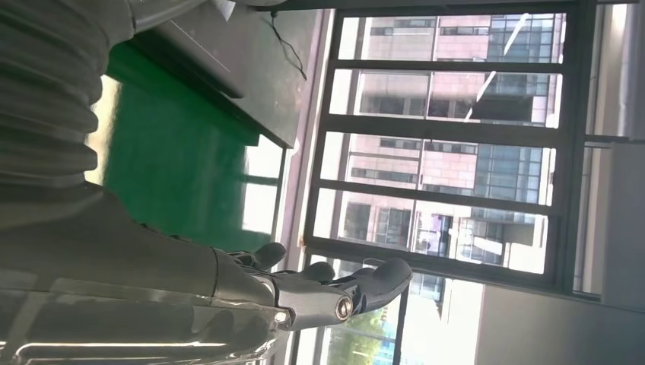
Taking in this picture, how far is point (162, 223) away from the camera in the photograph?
19.32 inches

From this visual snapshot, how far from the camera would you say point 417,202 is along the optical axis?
8.772ft

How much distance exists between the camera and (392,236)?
8.856 ft

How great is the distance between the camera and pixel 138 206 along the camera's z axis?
44.5cm
